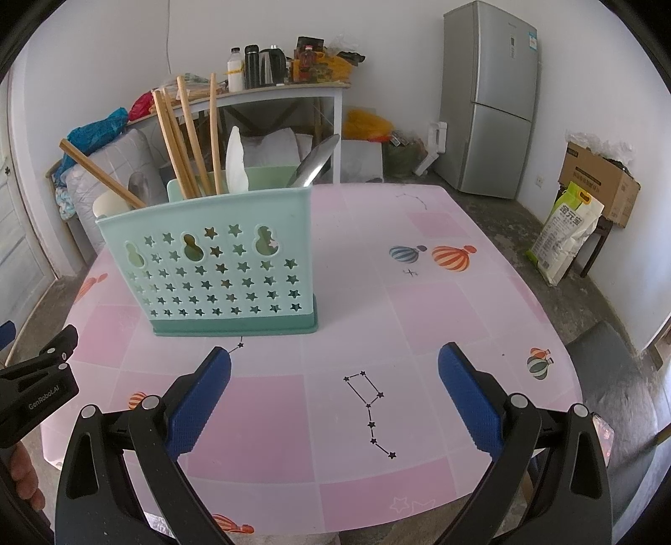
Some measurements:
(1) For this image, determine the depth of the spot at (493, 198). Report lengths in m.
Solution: 1.738 m.
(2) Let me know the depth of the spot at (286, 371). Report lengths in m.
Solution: 0.209 m.
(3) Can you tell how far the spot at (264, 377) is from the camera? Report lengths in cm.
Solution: 20.3 cm.
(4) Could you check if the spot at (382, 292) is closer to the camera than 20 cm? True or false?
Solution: False.
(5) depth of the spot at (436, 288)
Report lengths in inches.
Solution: 11.5 in.
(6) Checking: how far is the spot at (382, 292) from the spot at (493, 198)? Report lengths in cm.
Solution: 202.7 cm.
